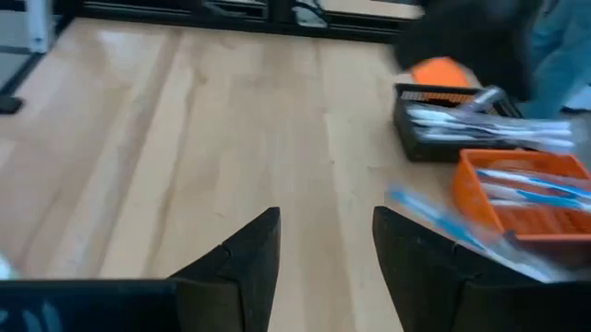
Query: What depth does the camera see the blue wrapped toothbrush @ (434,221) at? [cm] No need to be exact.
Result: 35
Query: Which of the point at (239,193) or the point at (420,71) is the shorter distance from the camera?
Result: point at (239,193)
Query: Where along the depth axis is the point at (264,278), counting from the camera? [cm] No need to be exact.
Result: 8
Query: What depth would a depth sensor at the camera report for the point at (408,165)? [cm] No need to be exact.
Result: 40
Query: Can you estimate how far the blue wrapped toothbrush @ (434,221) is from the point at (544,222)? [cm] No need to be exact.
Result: 12
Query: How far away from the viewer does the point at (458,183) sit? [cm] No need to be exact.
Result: 36
